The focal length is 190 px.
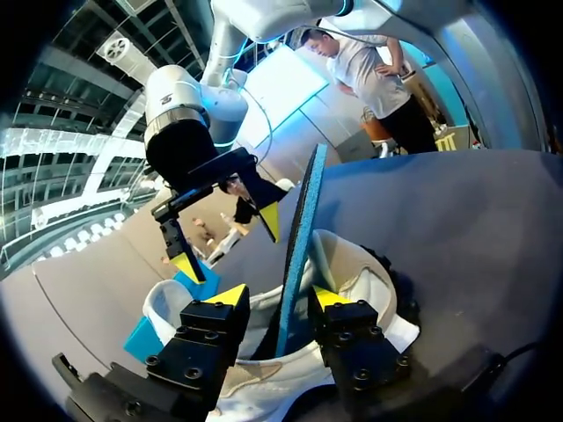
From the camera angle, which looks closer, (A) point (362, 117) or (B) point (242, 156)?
(B) point (242, 156)

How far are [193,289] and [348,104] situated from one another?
2054 mm

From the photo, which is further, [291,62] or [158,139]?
[291,62]

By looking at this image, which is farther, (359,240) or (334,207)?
(334,207)

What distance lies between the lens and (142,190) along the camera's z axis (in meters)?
6.07

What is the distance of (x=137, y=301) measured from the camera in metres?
1.48

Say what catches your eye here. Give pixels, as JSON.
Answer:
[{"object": "insole", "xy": [303, 212]}]

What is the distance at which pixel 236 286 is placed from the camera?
49.9 cm

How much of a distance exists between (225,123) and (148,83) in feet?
0.61

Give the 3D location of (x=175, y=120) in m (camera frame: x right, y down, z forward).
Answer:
(-0.089, -0.081, 0.126)

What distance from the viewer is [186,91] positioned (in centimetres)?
19.9

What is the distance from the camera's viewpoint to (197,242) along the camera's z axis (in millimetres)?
2210

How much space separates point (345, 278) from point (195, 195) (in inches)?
6.86

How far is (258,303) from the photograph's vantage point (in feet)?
0.49

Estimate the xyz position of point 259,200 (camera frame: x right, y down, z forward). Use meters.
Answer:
(-0.020, -0.014, 0.183)

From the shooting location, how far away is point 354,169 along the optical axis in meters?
0.52

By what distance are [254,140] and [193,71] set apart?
505.5 centimetres

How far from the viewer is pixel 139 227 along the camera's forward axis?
1976 mm
